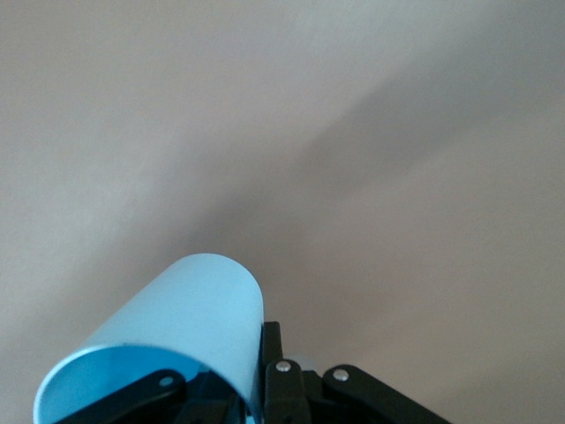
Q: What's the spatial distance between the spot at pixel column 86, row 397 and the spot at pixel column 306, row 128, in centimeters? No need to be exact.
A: It's about 24 cm.
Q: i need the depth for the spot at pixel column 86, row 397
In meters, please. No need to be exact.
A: It's roughly 0.13 m from the lens.
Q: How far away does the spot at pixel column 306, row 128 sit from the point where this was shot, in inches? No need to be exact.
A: Roughly 12 in from the viewpoint.
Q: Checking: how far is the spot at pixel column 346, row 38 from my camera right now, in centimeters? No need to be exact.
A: About 27 cm from the camera.
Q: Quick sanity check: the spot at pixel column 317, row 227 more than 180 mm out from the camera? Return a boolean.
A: True
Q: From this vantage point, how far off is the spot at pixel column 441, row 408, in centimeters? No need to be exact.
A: Roughly 42 cm.
